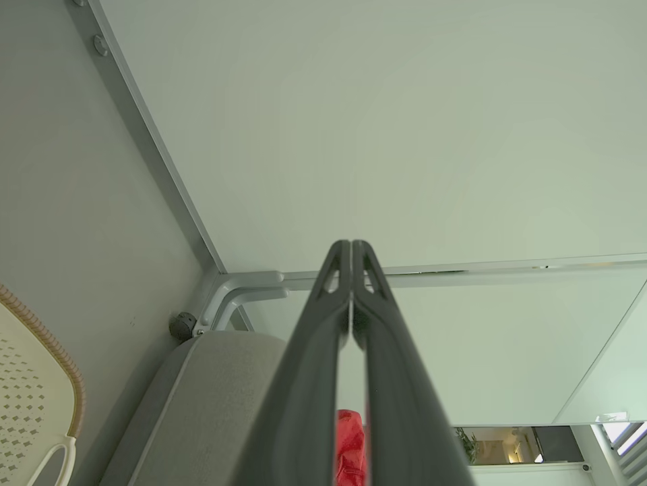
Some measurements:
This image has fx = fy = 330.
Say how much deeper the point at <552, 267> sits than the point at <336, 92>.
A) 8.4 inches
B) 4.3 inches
A
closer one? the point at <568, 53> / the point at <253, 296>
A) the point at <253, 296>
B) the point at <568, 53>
B
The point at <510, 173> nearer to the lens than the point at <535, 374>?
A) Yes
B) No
A
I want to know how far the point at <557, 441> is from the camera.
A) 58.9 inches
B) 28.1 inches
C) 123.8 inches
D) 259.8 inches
C
